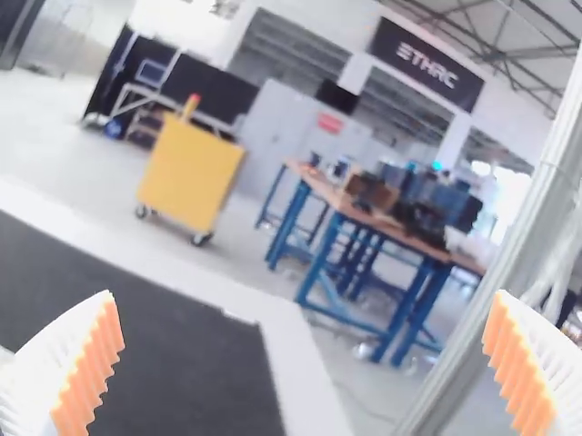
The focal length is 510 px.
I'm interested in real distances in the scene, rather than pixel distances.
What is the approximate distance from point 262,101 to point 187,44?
1.423 metres

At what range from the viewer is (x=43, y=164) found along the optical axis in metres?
3.662

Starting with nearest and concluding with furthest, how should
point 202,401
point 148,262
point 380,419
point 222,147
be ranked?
point 202,401, point 148,262, point 380,419, point 222,147

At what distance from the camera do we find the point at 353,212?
2852mm

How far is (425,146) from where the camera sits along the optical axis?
282.18 inches

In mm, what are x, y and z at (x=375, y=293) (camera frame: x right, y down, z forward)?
(737, 622, 4727)

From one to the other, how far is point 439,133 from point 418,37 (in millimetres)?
1527

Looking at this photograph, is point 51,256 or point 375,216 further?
point 375,216

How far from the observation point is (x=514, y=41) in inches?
256.66

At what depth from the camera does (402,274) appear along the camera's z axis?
5.778 m

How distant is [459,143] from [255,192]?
3.109 meters

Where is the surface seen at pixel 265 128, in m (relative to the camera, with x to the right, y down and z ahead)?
(-0.434, -1.334, 6.558)

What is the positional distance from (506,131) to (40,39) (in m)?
7.366

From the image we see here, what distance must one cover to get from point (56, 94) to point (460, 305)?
6225 millimetres

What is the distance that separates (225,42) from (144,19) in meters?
1.294

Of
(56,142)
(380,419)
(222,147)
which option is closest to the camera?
(380,419)

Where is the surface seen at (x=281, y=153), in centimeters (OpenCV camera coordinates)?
(-21.9, -100.4, 668.2)

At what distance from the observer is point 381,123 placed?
7046 millimetres

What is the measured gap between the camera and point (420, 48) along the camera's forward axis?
6926 mm

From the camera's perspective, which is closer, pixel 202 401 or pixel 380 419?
pixel 202 401

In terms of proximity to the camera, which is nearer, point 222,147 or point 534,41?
point 222,147

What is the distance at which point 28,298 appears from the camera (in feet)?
2.025

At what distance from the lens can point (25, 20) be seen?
509.1 centimetres
